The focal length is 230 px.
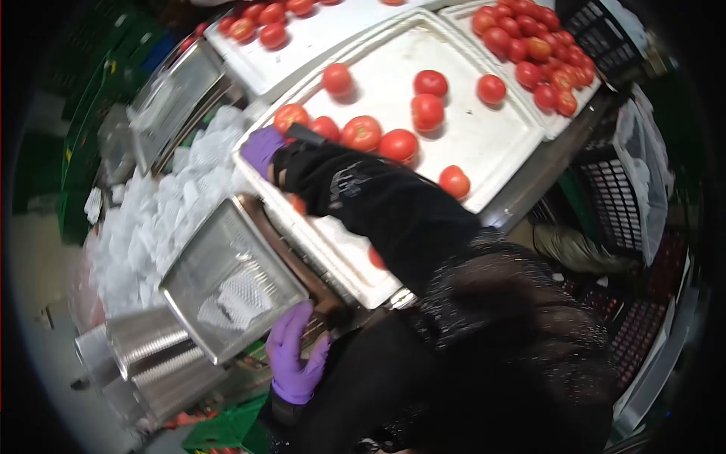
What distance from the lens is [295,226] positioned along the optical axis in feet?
1.42

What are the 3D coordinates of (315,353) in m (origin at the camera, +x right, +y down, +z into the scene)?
(-0.059, 0.157, 0.259)

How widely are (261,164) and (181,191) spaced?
287 millimetres

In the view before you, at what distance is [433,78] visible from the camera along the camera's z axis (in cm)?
36.9

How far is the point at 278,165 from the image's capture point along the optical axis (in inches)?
12.03

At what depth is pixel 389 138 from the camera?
0.39 m

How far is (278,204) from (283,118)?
169 mm

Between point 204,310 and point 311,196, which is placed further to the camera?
point 204,310

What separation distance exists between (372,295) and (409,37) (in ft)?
1.95

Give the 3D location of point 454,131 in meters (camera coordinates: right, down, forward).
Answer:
(0.191, -0.202, 0.431)

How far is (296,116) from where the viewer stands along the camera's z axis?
0.39m

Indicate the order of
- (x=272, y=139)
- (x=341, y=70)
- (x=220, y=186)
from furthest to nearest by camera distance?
(x=220, y=186) → (x=341, y=70) → (x=272, y=139)

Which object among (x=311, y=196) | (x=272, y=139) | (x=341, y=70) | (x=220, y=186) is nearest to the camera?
(x=311, y=196)

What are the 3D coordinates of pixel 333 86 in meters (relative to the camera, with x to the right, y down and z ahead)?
(-0.056, -0.274, 0.390)

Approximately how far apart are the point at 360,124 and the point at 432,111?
0.13m

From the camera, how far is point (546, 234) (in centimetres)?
104.8

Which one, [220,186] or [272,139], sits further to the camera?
[220,186]

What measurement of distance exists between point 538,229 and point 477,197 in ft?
3.63

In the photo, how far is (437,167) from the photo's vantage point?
0.43 metres

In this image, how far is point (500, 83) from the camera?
1.203ft

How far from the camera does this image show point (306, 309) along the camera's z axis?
267mm

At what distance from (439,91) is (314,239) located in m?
0.38
